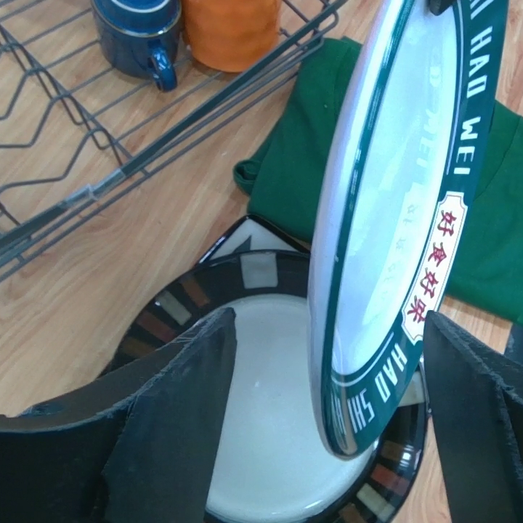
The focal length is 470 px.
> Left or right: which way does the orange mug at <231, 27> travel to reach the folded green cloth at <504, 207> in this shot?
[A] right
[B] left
A
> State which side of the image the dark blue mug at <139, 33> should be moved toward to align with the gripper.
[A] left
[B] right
B
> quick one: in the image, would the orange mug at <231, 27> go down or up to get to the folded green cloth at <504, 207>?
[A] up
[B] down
B
